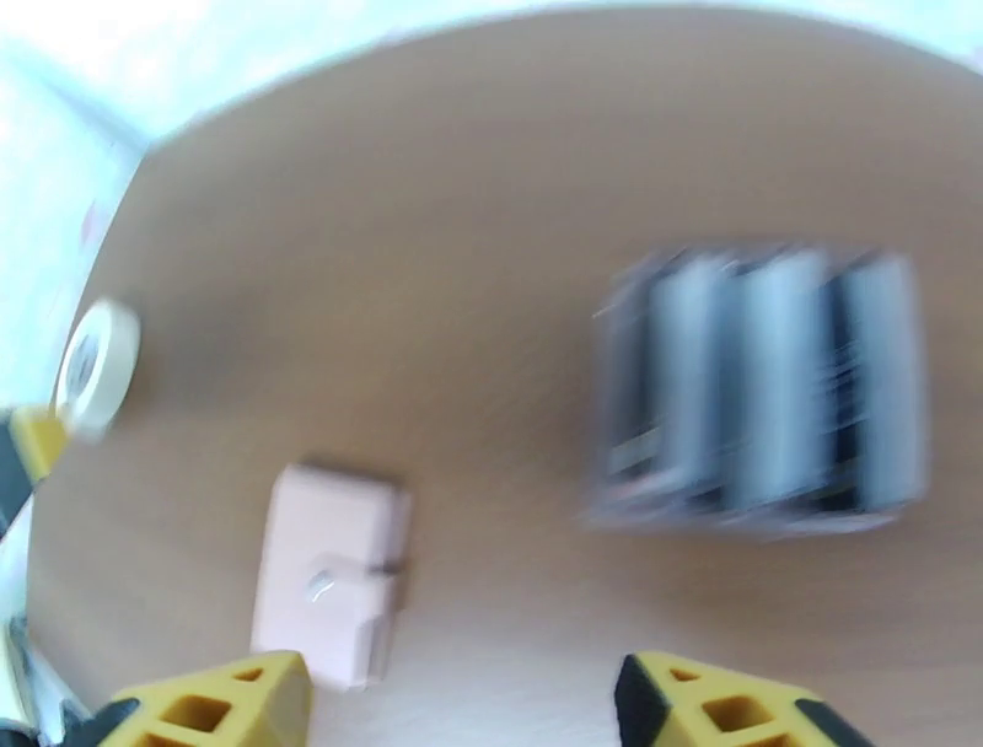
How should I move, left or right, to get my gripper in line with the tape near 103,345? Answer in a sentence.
Aligning the TCP with the tape near 103,345 requires a shift to the left.
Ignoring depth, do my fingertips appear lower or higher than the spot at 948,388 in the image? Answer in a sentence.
In the image, the fingertips appear lower than the spot at 948,388.
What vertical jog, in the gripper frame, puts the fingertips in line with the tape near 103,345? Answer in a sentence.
The up/down move of the end effector in its own frame that lines it up with the tape near 103,345 is 33 mm down.
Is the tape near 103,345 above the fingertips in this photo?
Yes.
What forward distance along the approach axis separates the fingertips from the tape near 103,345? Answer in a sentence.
Only counting the approach direction, the tape near 103,345 is forward of the fingertip plane by 288 mm.
